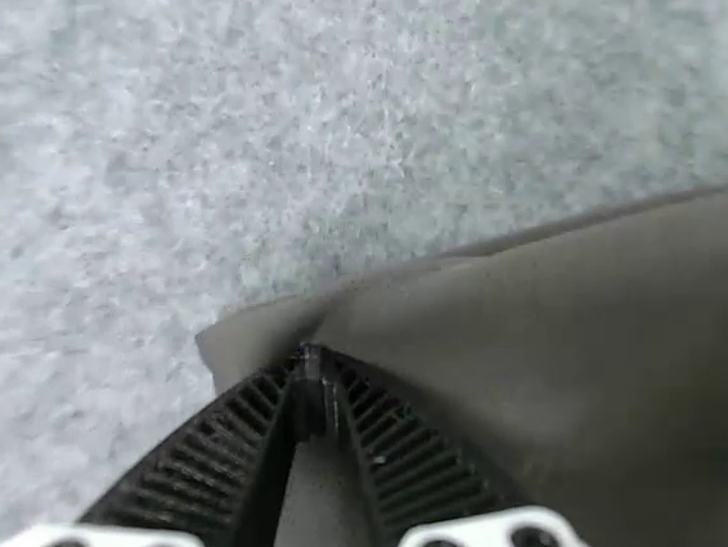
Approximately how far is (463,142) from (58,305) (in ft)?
0.30

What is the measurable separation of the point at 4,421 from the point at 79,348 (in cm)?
2.3

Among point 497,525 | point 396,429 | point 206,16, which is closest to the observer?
point 497,525

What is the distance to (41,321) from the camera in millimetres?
123

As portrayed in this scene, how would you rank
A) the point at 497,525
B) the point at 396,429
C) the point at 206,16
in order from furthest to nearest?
1. the point at 206,16
2. the point at 396,429
3. the point at 497,525

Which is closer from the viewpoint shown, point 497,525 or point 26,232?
point 497,525

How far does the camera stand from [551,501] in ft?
0.40

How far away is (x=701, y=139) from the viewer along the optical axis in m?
0.12

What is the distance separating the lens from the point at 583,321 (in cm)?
11.9

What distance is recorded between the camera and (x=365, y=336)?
0.12 m

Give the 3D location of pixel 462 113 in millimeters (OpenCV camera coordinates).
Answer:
(20, -33, 121)

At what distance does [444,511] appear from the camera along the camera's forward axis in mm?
82

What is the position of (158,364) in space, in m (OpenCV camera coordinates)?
(-0.044, 0.020, 0.125)

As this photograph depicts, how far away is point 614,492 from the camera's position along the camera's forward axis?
122 mm

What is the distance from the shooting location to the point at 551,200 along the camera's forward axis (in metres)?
0.12

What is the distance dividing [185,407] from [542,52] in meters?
0.11

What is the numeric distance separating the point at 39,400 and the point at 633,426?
0.407ft

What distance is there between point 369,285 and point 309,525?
5.1cm

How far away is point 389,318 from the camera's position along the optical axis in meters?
0.12

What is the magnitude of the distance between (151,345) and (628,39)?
0.12m

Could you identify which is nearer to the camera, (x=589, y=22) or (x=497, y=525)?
(x=497, y=525)

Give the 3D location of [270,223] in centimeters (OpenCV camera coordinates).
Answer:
(-2.0, -1.1, 12.3)
